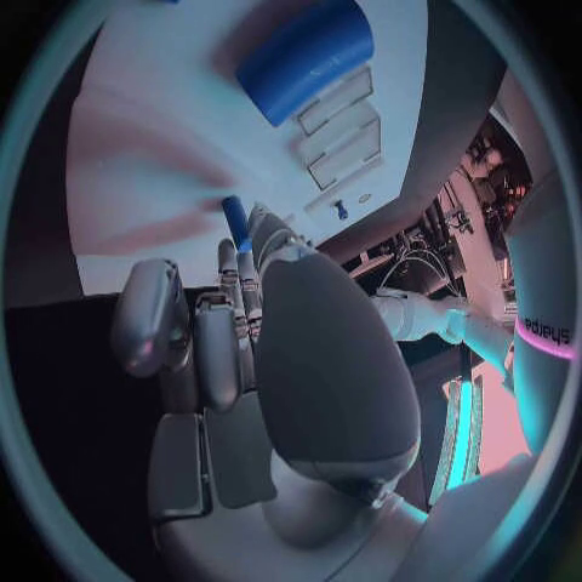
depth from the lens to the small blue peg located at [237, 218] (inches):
5
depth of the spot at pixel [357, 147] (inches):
4
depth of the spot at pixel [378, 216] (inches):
14
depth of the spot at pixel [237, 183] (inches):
5
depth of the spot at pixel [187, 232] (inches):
6
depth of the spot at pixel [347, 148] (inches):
4
